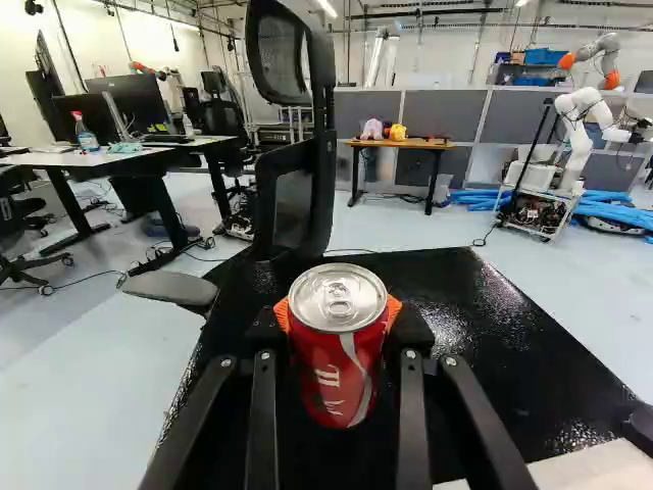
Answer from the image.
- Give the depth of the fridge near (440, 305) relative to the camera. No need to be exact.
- 35 centimeters
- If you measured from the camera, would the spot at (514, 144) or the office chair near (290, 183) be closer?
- the office chair near (290, 183)
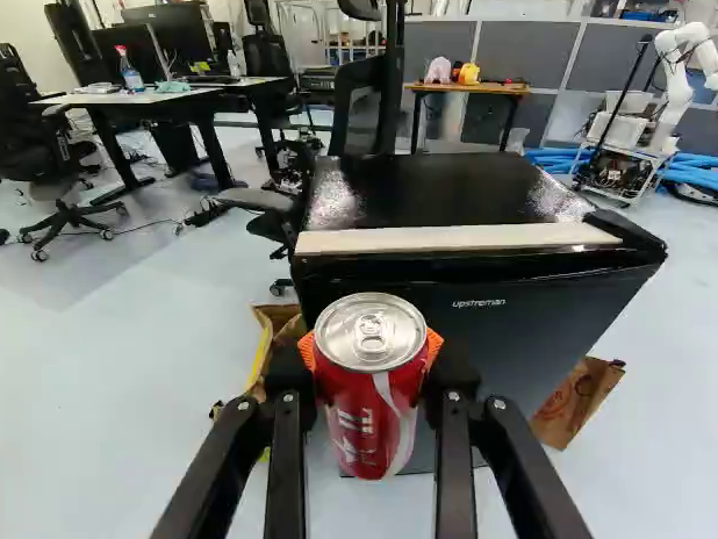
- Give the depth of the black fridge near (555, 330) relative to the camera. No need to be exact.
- 41 centimeters
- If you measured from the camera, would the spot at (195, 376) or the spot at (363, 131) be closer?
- the spot at (363, 131)
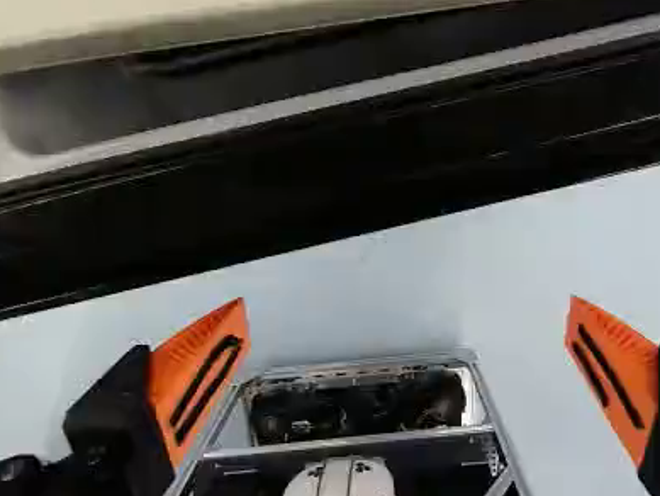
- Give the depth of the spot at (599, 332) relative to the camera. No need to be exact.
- 14 centimeters
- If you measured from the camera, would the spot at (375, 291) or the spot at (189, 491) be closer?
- the spot at (189, 491)
